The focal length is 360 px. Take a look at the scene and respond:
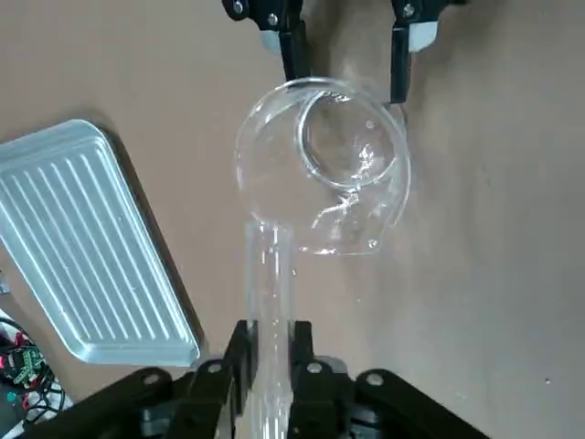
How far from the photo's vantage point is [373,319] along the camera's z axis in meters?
0.290

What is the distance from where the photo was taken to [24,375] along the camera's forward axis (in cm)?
48.6

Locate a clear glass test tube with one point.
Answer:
[269,274]

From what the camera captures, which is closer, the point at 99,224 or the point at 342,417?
the point at 342,417

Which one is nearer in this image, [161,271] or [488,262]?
[488,262]

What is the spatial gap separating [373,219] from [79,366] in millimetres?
456

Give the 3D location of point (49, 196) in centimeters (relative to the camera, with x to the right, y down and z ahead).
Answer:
(-23.3, -2.7, 33.6)

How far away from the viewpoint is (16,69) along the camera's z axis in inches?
11.49

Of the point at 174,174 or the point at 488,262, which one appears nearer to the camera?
the point at 488,262

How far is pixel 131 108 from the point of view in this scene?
27.5 cm

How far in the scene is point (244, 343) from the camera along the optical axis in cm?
13.0

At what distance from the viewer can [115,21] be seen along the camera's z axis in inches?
9.87

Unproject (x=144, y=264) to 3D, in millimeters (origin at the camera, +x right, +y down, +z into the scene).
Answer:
(-141, 38, 335)

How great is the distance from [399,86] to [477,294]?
0.164m

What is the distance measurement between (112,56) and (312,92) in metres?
0.192

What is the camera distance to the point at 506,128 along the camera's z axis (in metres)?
0.206

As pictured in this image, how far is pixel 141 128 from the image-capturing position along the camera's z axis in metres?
0.280

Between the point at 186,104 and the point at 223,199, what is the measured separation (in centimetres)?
7.6
